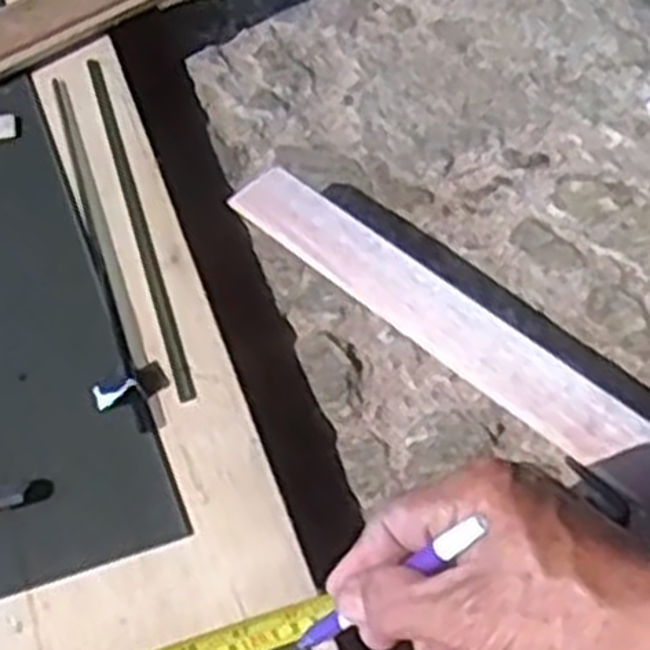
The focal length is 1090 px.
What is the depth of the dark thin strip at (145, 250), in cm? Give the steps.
Edges: (91, 58), (188, 401)
Real size ≈ 21.6 cm
Size in pixels = √((188 − 91)² + (401 − 58)²) = 356 px
Distance = focal length × real size ÷ size in pixels = 1090 × 21.6 ÷ 356 = 66.1 cm
